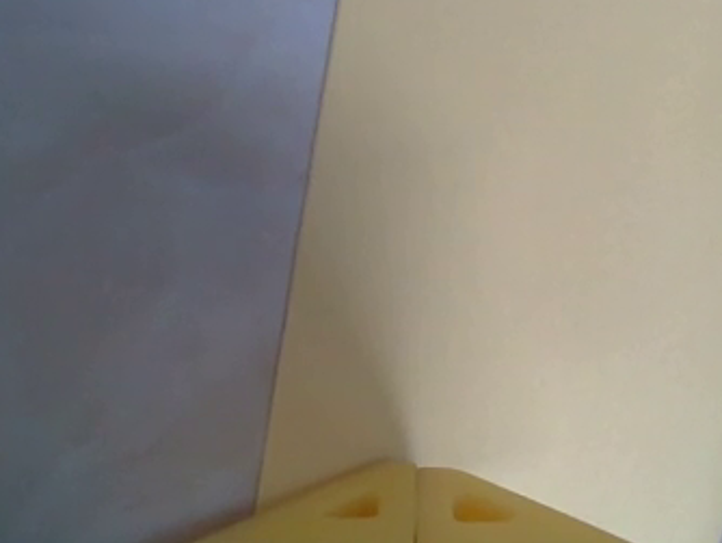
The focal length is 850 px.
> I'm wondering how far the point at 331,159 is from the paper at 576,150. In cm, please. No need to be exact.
Approximately 4 centimetres
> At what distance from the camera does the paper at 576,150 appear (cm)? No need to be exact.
Approximately 10 centimetres
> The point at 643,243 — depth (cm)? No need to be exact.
Approximately 12 centimetres
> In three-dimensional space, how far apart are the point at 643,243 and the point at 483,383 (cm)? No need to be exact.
Approximately 3 centimetres
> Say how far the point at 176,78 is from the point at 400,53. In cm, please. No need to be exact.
Approximately 2 centimetres
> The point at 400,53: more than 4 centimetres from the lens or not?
Yep
